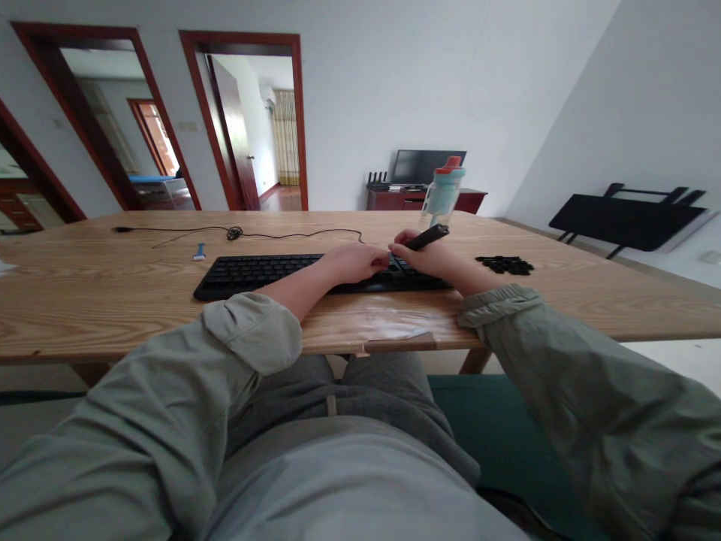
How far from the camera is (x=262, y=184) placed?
13.689ft

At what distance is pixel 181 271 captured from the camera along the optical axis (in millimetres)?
390

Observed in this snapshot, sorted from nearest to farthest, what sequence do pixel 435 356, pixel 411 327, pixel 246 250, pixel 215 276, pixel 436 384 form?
pixel 411 327 → pixel 215 276 → pixel 246 250 → pixel 436 384 → pixel 435 356

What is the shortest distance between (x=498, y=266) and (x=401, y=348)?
0.328m

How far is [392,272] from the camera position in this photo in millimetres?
417

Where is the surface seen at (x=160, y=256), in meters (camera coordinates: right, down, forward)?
(-0.417, -0.038, 0.435)

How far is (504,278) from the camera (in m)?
0.456

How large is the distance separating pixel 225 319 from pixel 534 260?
597 mm

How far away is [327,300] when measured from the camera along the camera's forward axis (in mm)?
357

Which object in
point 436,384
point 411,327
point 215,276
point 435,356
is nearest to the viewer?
point 411,327

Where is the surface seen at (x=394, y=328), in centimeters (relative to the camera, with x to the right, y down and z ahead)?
(4.2, 9.7, 30.7)

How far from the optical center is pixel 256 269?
1.266 feet

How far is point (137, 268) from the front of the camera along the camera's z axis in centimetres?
38.6

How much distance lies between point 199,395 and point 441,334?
266mm

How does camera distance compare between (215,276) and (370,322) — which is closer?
(370,322)

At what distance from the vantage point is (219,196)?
2.367 meters

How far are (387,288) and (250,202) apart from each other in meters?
3.141

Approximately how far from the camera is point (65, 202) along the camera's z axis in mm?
1724

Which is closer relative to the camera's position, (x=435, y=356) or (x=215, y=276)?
(x=215, y=276)

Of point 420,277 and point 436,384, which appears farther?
point 436,384

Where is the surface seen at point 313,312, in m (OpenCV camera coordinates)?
(-0.067, 0.078, 0.324)

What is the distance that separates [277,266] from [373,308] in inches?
7.58

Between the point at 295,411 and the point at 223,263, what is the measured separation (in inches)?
13.94
